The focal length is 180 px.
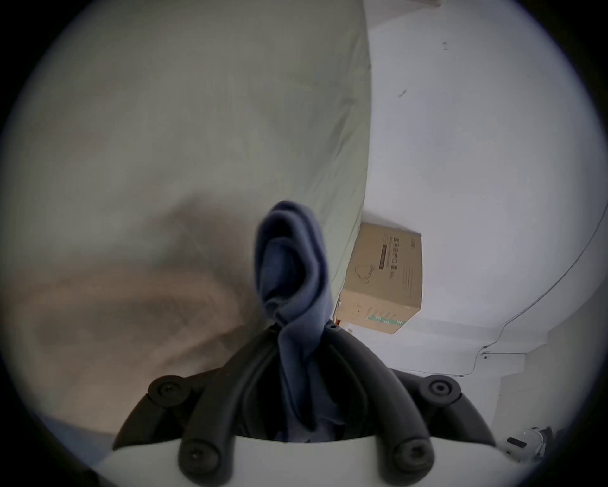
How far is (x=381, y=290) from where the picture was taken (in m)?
0.972

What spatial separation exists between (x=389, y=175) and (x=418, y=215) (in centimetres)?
36.9

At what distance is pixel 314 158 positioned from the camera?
19.0 cm

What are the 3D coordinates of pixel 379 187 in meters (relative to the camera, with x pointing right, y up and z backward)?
(0.496, 0.374, -1.083)

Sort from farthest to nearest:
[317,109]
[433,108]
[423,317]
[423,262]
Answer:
1. [423,317]
2. [423,262]
3. [433,108]
4. [317,109]

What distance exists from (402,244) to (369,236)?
9.94 inches

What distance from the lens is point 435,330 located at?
188.3cm

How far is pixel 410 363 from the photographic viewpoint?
2.397 metres

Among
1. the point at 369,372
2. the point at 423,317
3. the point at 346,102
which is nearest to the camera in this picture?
the point at 369,372

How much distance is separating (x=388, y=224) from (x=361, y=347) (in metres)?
1.365

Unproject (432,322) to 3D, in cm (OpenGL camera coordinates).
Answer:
(167.9, -102.5, -183.4)

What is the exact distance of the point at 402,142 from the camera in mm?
807

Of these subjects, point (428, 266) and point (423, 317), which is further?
point (423, 317)

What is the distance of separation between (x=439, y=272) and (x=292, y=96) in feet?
5.941

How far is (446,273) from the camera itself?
132.2 cm

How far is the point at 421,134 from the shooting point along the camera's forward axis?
72.1cm

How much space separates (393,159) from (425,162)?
0.198m

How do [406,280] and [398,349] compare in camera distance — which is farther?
[398,349]

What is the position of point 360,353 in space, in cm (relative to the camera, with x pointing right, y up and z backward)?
(2.4, -4.7, -6.5)

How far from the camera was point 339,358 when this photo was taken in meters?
0.067

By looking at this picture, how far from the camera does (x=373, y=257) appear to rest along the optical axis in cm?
112.9

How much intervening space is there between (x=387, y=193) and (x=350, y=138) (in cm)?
88.5

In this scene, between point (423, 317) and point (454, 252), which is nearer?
point (454, 252)
